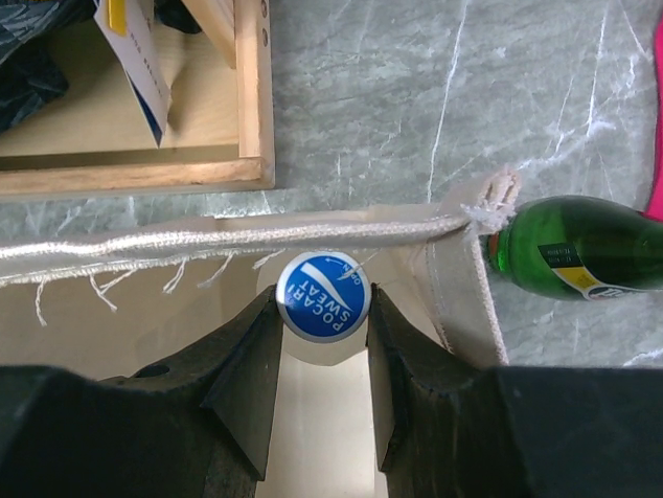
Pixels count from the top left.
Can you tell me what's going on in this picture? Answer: A dark two-fingered gripper holds a bottle with a blue and white Pocari Sweat cap over an open fabric bin, with a green bottle and a wooden box nearby on a grey marbled surface.
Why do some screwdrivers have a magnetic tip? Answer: A magnetic tip holds steel screws in place so they don't fall off while you position them.
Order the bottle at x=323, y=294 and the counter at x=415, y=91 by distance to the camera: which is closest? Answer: the bottle
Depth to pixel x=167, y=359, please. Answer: 3.2 inches
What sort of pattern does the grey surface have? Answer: Marble-like white veins
